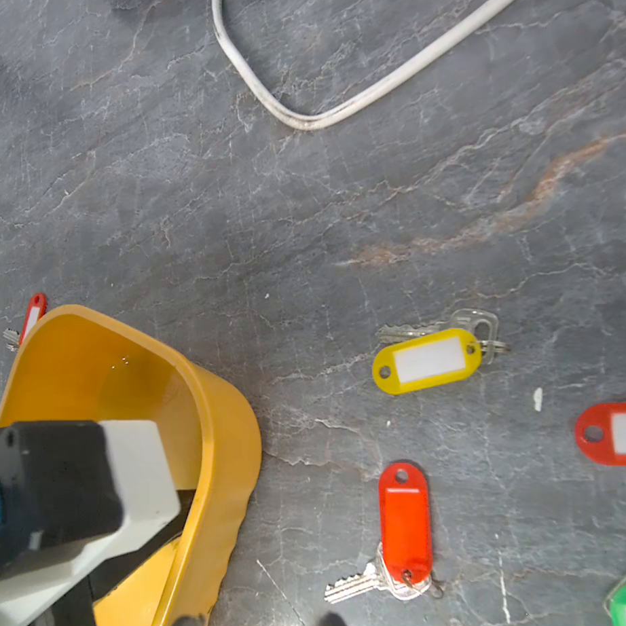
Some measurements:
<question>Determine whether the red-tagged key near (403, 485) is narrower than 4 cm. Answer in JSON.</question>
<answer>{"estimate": true}</answer>
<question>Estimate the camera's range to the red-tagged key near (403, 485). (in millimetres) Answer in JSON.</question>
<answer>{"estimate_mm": 211}</answer>
